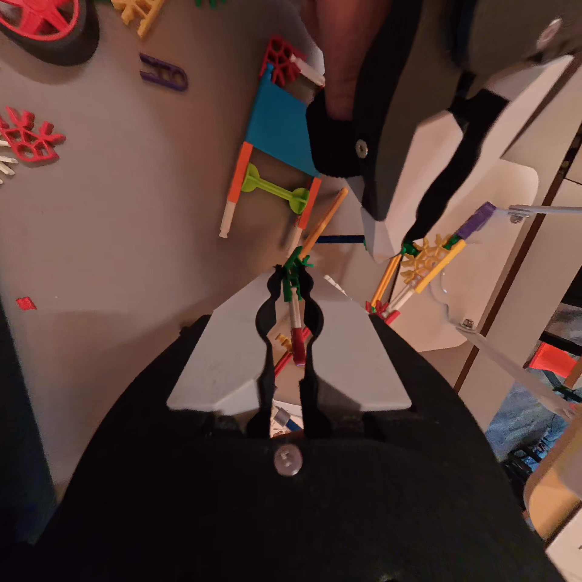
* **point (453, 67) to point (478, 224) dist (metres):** 0.096
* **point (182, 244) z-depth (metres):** 0.177
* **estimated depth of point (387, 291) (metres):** 0.264
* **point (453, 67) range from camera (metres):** 0.063
